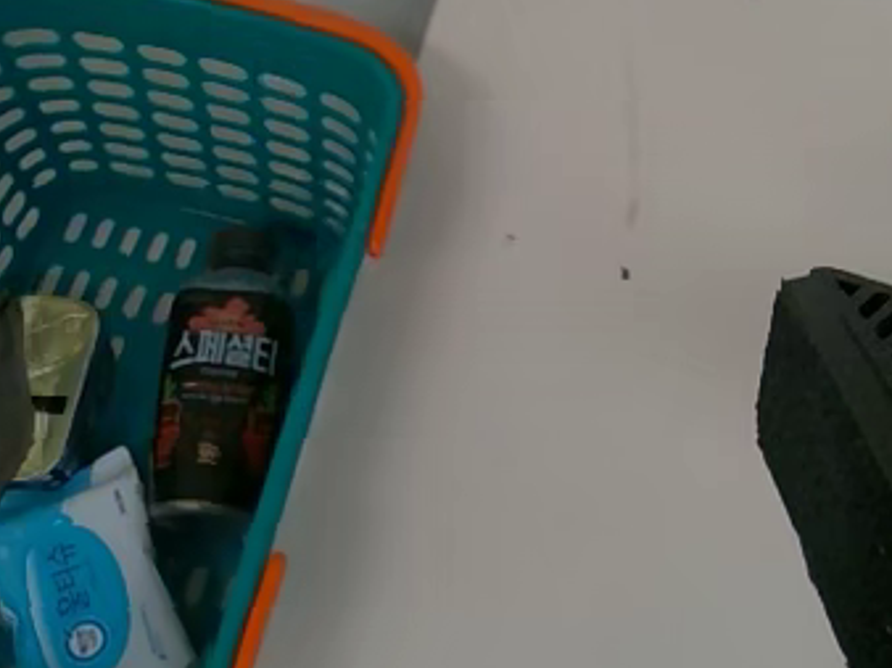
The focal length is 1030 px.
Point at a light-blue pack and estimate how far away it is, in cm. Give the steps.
Pixel: (104, 656)
Endpoints: (16, 645), (167, 599)
Apparent size = sqrt((167 - 16)^2 + (645 - 599)^2) = 158 px
True size: about 7.0 cm
Distance = focal length * true size / apparent size = 1030 * 7.0 / 158 = 45.6 cm
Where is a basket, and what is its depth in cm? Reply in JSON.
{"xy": [32, 120], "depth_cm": 58.7}
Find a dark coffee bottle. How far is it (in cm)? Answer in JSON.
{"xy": [228, 370], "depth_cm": 53.3}
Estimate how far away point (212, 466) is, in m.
0.51
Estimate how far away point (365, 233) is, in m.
0.42
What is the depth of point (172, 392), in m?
0.53
